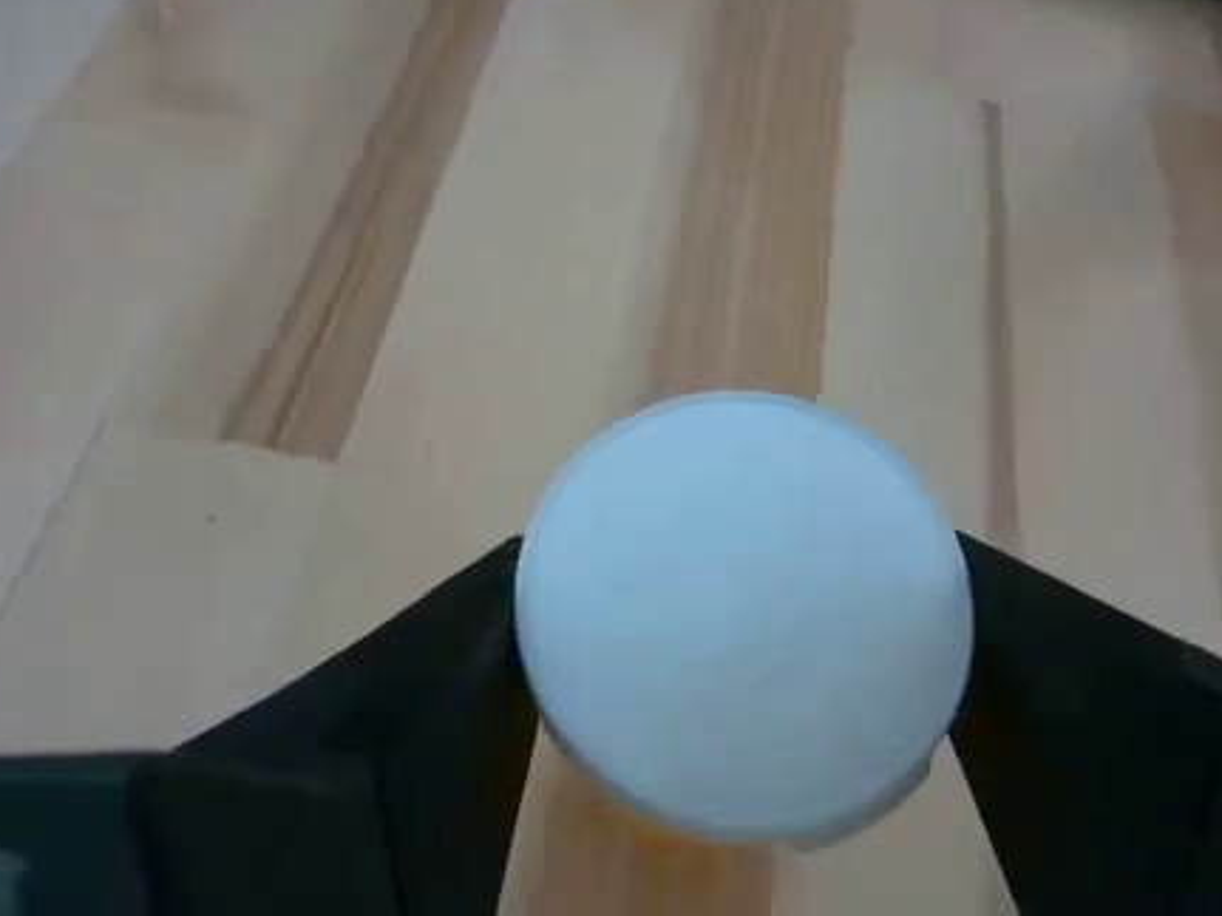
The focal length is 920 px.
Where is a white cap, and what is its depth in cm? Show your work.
Pixel: (744, 622)
Opposite edges: (744, 392), (744, 840)
Apparent size = 840 - 392 = 448 px
True size: about 4.5 cm
Depth = focal length * true size / apparent size = 920 * 4.5 / 448 = 9.2 cm
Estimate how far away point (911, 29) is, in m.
0.260
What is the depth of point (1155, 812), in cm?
6.3
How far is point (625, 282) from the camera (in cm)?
20.2
